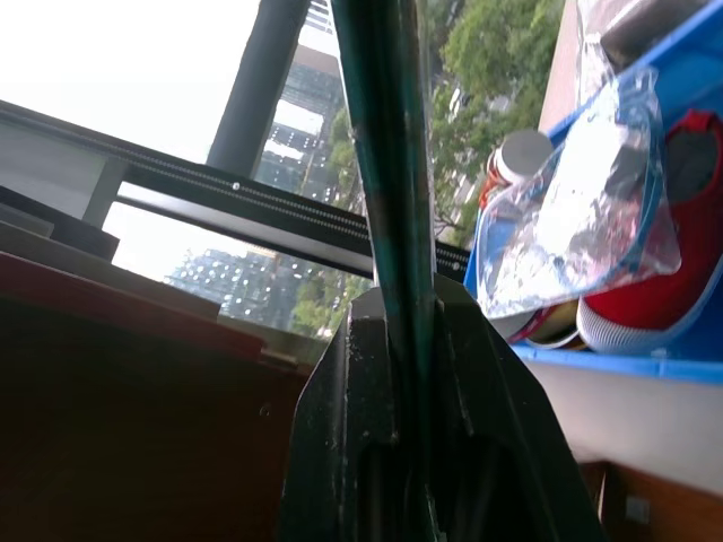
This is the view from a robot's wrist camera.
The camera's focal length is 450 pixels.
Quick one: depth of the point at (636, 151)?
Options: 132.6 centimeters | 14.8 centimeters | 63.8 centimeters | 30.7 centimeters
30.7 centimeters
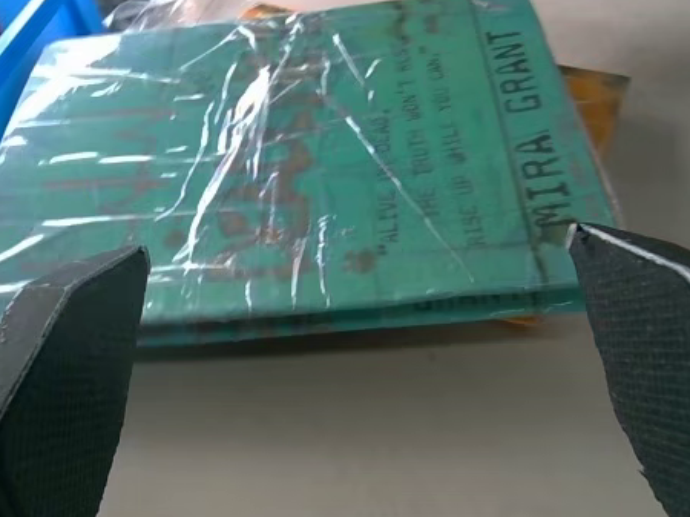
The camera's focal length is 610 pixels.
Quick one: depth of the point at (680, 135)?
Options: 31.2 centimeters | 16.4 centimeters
31.2 centimeters
